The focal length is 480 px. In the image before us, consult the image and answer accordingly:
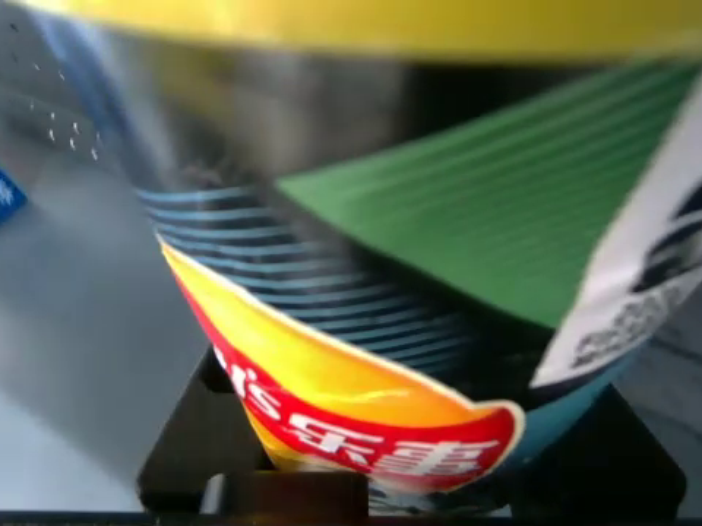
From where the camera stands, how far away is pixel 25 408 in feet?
0.959

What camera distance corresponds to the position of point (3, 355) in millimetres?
317

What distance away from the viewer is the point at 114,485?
10.18 inches

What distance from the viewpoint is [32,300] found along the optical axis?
342 millimetres

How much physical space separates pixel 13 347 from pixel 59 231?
0.101 m

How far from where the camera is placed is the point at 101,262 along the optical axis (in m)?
0.356

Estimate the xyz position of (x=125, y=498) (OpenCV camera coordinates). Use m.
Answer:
(-0.120, 0.125, 0.254)

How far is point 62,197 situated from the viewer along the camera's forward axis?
398mm

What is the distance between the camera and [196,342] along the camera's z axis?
306 mm

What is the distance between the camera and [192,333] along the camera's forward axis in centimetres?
31.1

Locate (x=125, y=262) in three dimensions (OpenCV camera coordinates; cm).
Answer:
(-16.6, 0.0, 35.3)

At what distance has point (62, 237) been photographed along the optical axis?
374mm

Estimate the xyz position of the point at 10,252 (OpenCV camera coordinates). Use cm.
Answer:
(-26.4, -0.8, 37.2)
